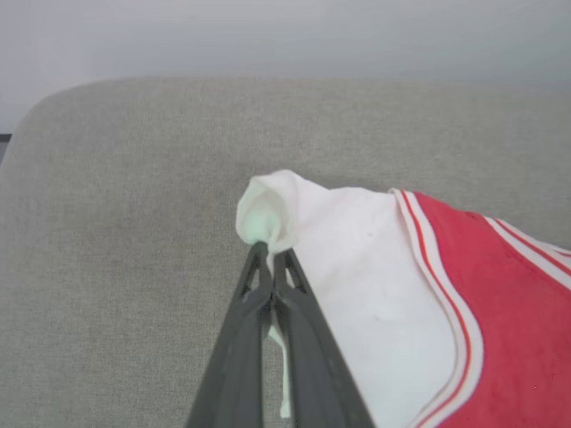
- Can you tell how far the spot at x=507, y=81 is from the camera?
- Somewhere near 0.410 meters.
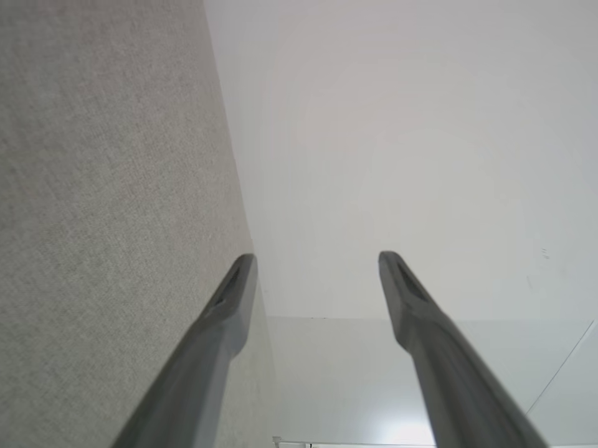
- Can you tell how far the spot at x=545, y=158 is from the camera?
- Somewhere near 0.458 meters.
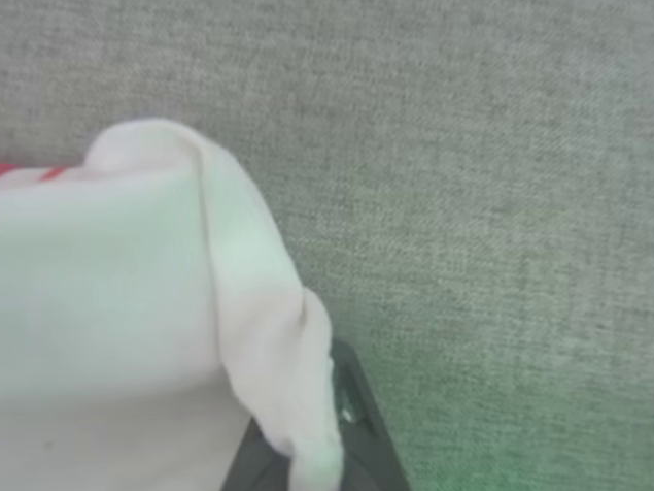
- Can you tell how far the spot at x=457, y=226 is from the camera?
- Somewhere near 0.108 meters.
